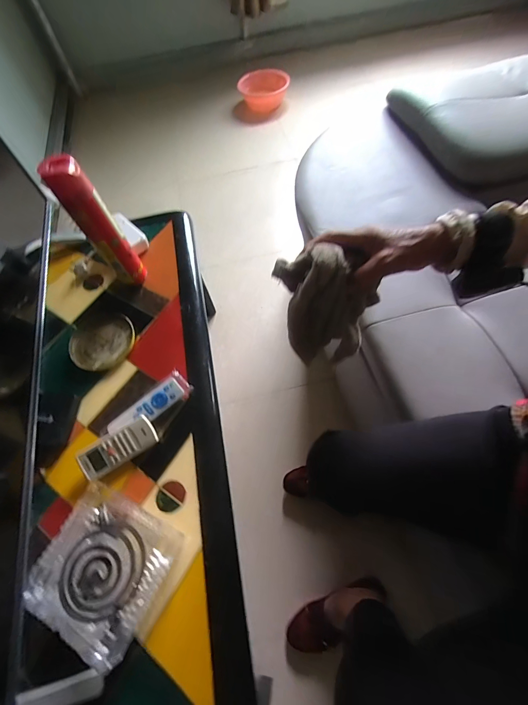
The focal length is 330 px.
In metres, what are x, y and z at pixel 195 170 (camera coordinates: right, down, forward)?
(-0.352, -0.937, 1.676)

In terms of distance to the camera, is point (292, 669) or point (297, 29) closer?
point (292, 669)

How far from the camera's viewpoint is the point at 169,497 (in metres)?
0.54

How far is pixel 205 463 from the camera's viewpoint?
0.61 m

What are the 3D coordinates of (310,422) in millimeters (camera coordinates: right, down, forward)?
(148, 222, 1033)

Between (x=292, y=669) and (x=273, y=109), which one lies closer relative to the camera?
(x=292, y=669)

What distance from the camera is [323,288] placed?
0.41 metres

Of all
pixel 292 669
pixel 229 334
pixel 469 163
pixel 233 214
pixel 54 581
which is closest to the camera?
pixel 54 581

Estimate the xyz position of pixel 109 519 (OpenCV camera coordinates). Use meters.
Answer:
(-0.249, 0.269, 0.523)

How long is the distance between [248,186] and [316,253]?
1.53m

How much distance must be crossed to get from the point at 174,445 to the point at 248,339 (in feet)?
2.06

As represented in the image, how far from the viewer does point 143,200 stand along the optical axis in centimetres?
176.5

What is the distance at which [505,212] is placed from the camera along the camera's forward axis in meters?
0.36

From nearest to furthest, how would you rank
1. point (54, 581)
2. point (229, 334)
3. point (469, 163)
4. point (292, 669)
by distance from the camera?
point (54, 581)
point (292, 669)
point (469, 163)
point (229, 334)

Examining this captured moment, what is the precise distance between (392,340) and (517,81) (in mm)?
1069

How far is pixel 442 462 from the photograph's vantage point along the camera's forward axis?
470mm

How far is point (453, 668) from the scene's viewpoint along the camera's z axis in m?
0.39

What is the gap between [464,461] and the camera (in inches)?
17.97

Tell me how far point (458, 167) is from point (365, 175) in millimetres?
226

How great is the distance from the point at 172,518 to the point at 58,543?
6.74 inches

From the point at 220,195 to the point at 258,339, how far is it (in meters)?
1.01

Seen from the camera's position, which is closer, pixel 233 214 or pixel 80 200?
pixel 80 200

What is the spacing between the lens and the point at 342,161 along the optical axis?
3.044 ft
